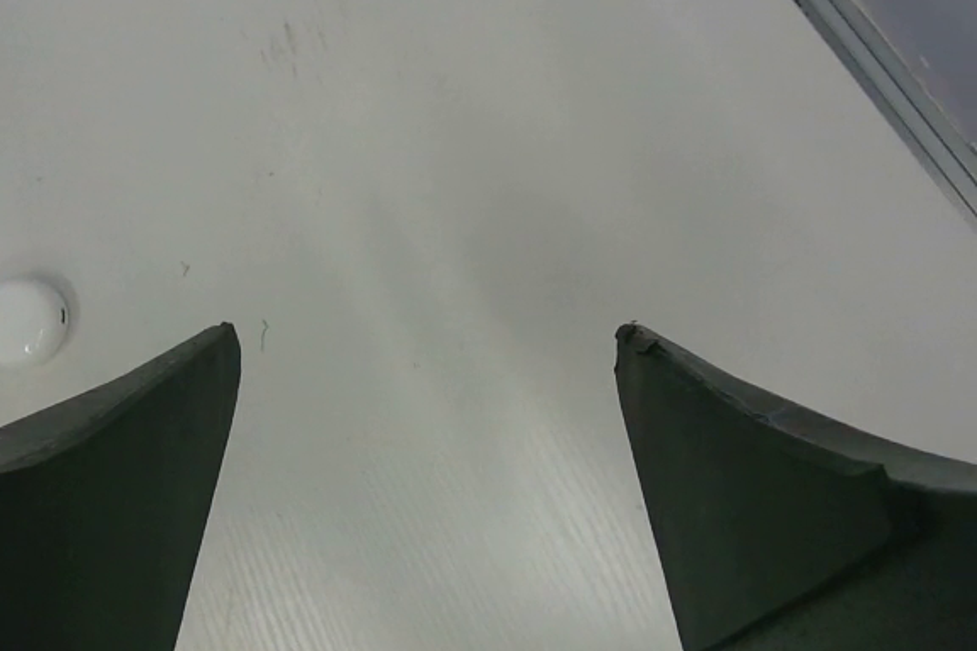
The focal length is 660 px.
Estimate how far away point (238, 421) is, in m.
0.34
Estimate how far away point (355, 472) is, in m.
0.34
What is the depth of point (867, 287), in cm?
34.9
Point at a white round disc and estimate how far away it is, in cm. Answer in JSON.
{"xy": [21, 319], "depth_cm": 34.1}
